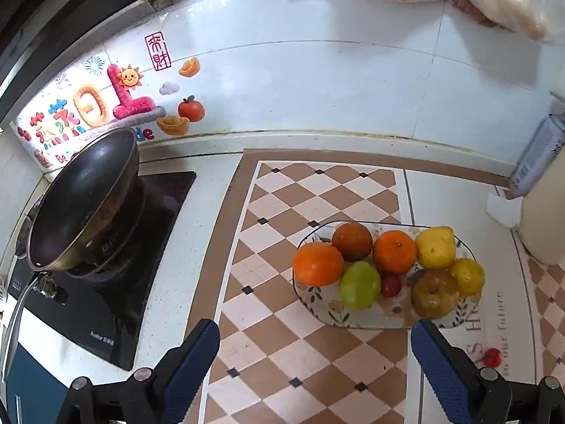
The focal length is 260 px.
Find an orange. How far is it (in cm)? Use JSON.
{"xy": [317, 265], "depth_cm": 29.7}
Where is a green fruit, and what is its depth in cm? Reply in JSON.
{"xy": [361, 282], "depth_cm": 29.6}
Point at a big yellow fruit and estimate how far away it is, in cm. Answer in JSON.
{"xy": [435, 244], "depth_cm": 31.1}
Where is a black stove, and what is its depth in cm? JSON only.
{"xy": [101, 315], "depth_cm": 31.9}
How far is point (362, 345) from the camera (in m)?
0.311
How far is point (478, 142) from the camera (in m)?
0.418
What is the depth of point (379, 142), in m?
0.456
